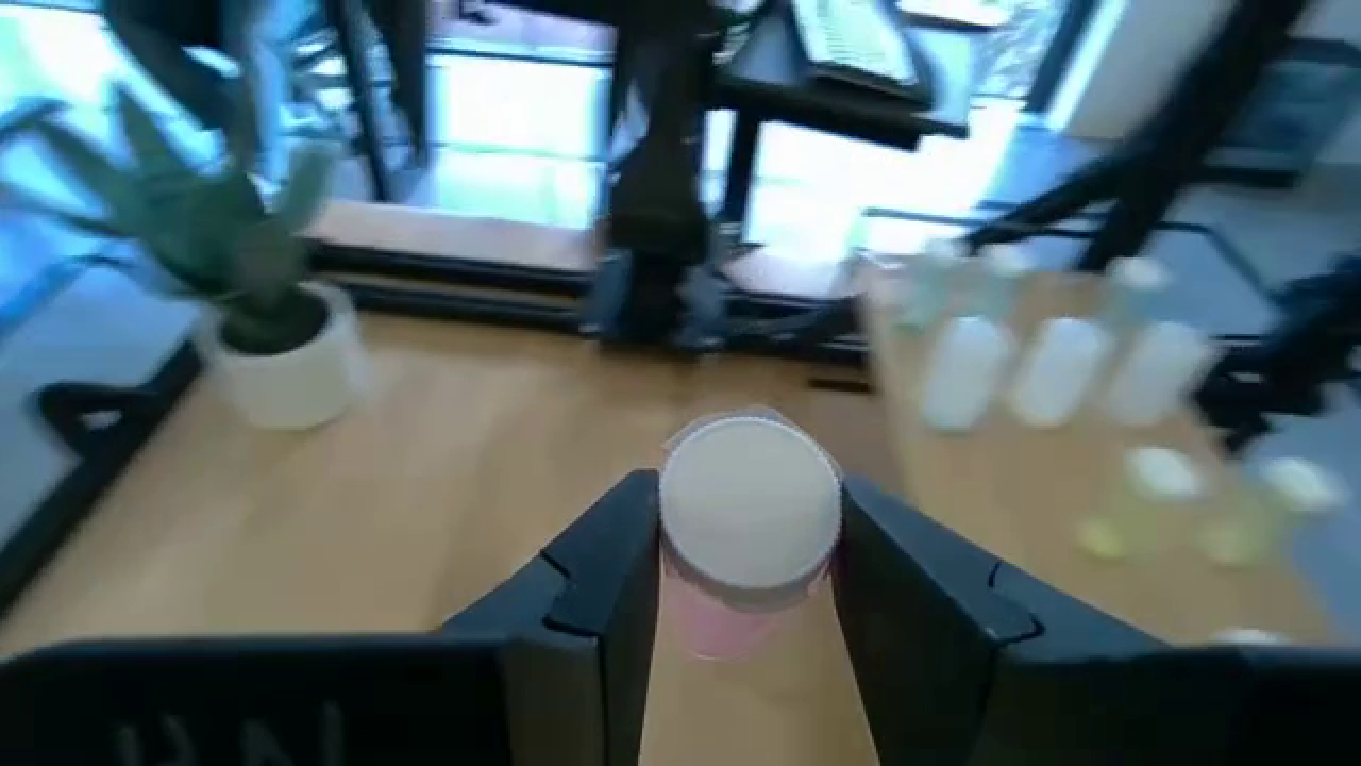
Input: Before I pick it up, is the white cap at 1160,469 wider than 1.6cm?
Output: Yes
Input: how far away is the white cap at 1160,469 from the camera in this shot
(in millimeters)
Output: 306
